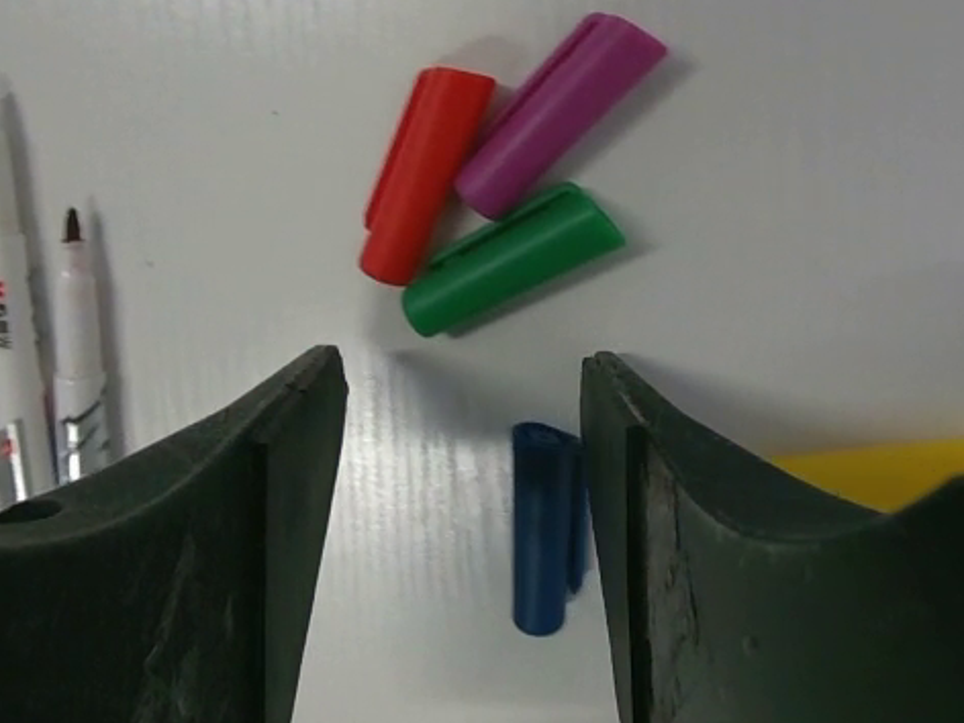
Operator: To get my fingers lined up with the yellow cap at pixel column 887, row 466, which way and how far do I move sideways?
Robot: Right 70 millimeters
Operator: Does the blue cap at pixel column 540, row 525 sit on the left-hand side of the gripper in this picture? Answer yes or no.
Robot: No
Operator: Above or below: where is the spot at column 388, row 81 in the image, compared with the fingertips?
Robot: Above
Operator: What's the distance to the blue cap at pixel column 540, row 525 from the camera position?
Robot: 155 millimeters
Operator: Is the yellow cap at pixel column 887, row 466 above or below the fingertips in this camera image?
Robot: Below
